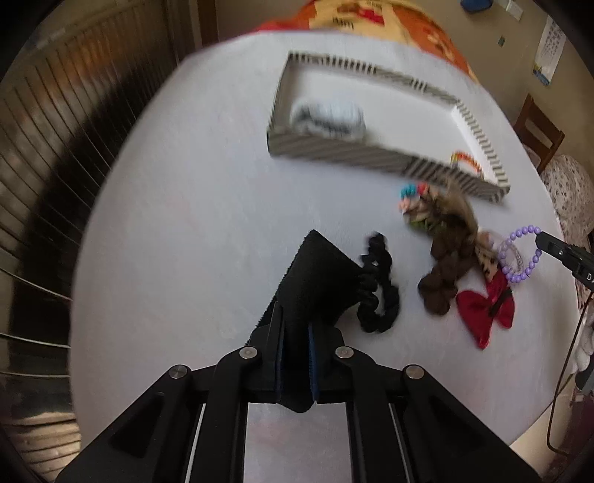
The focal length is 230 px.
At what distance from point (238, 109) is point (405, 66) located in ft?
1.149

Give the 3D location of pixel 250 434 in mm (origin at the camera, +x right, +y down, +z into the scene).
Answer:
(-35, 141, 128)

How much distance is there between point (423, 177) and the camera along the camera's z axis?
8.76 inches

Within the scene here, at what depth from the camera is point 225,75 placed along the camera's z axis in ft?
0.948

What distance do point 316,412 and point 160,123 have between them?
0.369 metres

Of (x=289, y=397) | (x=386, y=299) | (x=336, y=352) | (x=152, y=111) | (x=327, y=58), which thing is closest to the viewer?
(x=336, y=352)

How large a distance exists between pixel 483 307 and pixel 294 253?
191mm

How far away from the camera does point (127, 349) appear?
141mm

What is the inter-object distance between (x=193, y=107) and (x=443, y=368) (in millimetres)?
424

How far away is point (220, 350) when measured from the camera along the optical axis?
0.152 metres

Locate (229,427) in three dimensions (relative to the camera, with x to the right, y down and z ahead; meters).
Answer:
(-0.017, 0.045, 0.042)

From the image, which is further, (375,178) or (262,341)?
(375,178)

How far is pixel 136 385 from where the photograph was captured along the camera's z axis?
131 millimetres

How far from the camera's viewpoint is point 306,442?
0.128 meters

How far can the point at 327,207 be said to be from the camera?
0.203m

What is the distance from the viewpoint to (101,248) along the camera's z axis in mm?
170

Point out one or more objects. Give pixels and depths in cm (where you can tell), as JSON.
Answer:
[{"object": "red bow clip", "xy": [486, 312], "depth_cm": 15.6}, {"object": "brown scrunchie", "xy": [442, 282], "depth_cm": 15.8}, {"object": "black scrunchie", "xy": [379, 294]}, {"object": "black cloth band", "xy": [316, 275]}]

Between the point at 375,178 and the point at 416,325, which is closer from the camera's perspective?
the point at 416,325
